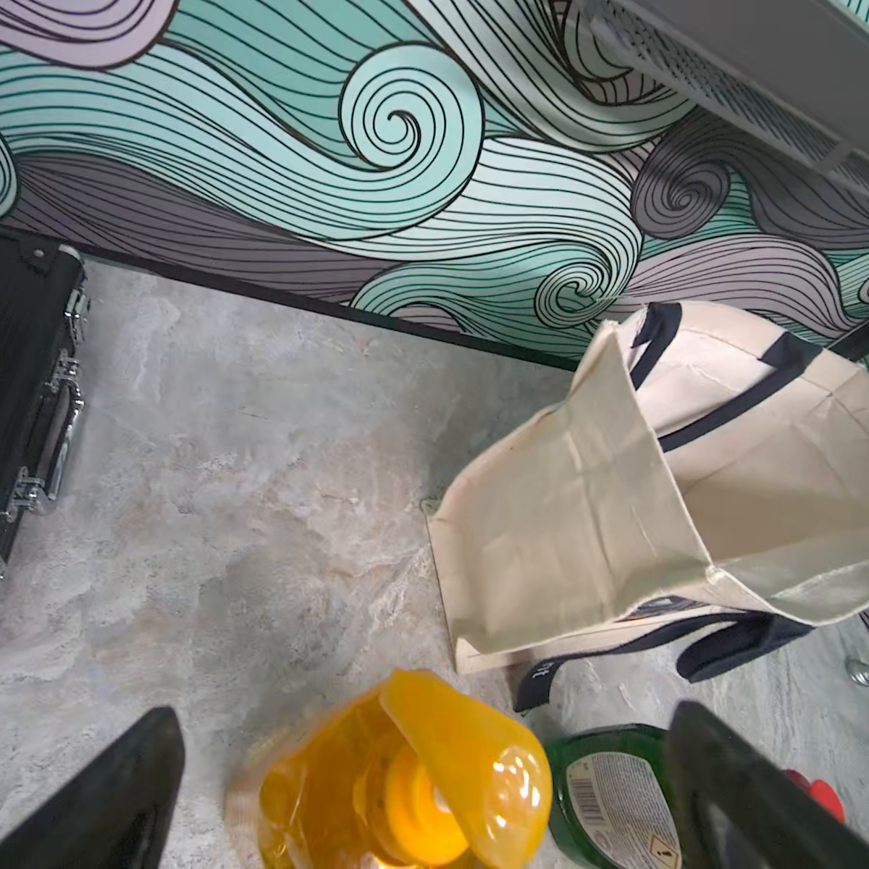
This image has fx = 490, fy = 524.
The gripper-frame move from the fingertips to the orange yellow-capped plastic bottle is 12 millimeters to the left, 75 millimeters down and 27 millimeters forward.
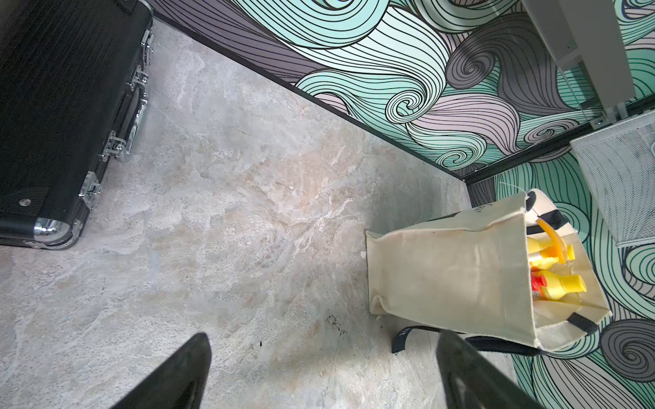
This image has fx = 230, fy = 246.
The gripper-frame move from the fingertips to the black hard case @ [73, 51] is 255 millimeters to the left, 117 millimeters up and 216 millimeters forward.
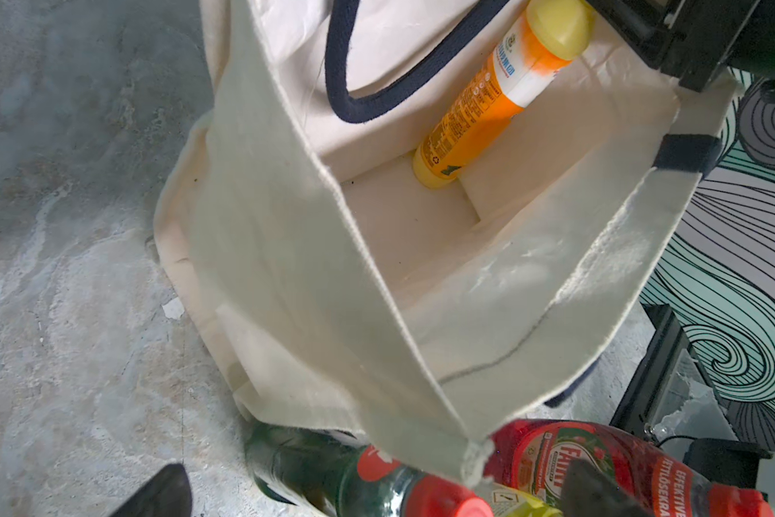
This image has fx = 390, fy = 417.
The gripper-frame move from the fingertips to the orange yellow-capped plastic bottle @ [549, 34] is 126 millimeters to the right, 96 millimeters up and 254 millimeters forward.
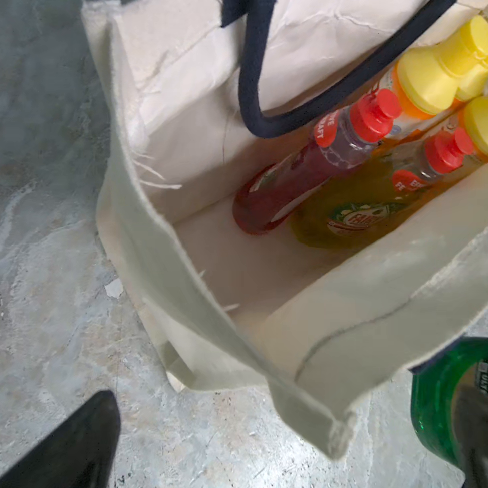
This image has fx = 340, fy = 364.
The gripper-frame move from the fingertips to the red cap @ [374, 113] is 61 millimeters to the right, 38 millimeters up and 172 millimeters forward.
